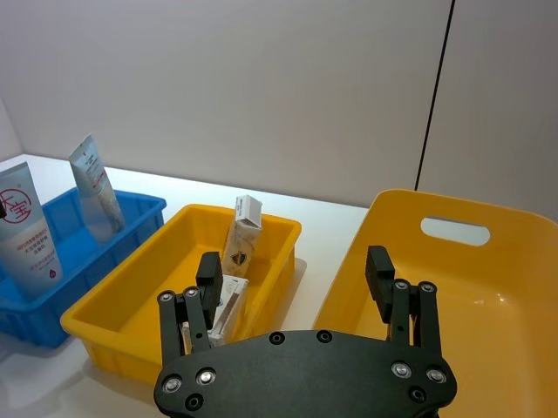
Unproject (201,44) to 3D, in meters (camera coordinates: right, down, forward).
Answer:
(-0.135, -0.282, 0.586)

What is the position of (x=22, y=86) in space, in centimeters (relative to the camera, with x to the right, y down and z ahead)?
(-56.7, -26.8, 74.5)

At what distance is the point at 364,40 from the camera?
0.51 metres

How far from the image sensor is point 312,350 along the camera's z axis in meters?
0.11

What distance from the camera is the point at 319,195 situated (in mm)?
669

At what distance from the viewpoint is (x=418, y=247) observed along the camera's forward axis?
0.47m

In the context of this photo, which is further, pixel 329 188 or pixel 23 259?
pixel 329 188

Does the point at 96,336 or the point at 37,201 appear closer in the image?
the point at 96,336

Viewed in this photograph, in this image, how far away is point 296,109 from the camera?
0.59 meters

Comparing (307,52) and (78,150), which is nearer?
(78,150)

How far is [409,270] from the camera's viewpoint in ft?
1.58

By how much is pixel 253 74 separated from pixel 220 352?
21.56 inches

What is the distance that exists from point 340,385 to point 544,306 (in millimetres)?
375

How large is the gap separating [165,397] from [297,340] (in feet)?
0.15

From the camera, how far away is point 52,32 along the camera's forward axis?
0.66m

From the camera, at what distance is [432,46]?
486mm

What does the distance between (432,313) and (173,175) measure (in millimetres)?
688
